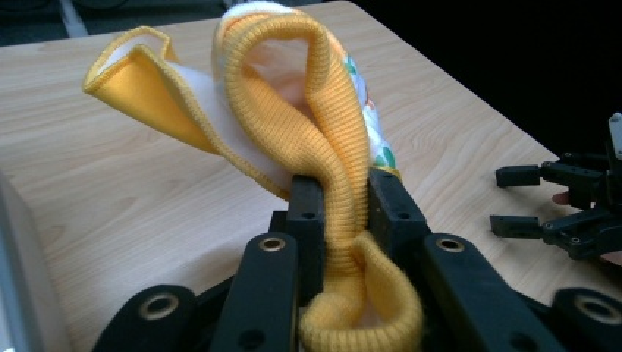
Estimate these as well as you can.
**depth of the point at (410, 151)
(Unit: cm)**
Approx. 36.0 cm

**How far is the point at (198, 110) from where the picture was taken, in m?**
Approx. 0.098 m

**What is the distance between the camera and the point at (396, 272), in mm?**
Approx. 75 mm

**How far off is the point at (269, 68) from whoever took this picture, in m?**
Approx. 0.100 m

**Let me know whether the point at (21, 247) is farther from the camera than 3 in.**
Yep

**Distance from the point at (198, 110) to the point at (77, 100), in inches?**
Approx. 11.2 in

